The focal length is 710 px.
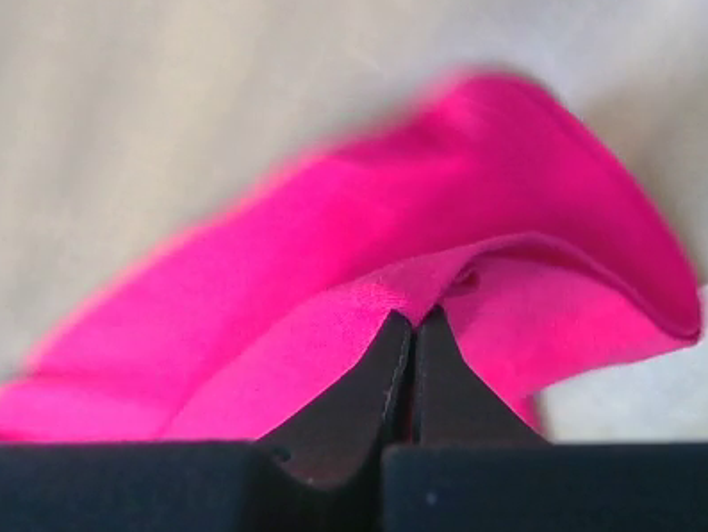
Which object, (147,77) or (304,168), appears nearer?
(304,168)

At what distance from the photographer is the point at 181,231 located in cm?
33.5

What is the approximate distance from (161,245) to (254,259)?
5.9cm

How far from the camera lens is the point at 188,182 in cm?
32.2

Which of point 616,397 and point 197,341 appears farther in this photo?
point 197,341

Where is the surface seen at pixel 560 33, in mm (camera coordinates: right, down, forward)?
(66, -75, 217)

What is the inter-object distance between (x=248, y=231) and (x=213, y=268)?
0.100 ft

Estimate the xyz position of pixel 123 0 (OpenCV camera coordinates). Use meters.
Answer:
(-0.095, -0.110, 0.300)

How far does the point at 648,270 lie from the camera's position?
0.729 ft

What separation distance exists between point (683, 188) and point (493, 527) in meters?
0.21

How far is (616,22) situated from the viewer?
207mm

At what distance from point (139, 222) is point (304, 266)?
98 mm

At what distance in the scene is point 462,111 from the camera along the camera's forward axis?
9.30 inches

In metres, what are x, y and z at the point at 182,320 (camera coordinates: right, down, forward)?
(-0.080, 0.025, 0.349)

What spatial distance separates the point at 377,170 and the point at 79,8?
0.16 m

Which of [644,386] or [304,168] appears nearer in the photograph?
[644,386]

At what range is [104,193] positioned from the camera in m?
0.35

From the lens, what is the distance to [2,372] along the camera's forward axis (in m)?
0.46

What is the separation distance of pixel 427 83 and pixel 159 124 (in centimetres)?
13.0

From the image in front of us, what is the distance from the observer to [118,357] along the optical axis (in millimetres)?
386

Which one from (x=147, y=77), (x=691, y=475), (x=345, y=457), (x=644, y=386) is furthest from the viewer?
(x=147, y=77)

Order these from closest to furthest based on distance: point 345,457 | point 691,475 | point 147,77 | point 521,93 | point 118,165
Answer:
1. point 691,475
2. point 345,457
3. point 521,93
4. point 147,77
5. point 118,165

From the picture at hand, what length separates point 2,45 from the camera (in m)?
0.35
